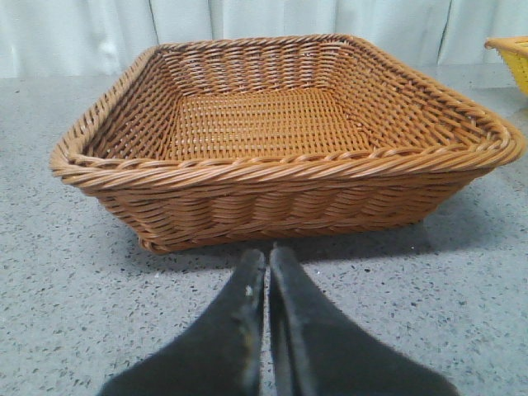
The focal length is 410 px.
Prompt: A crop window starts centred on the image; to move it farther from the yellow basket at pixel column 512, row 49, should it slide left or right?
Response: Left.

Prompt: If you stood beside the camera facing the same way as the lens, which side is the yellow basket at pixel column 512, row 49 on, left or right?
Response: Right.

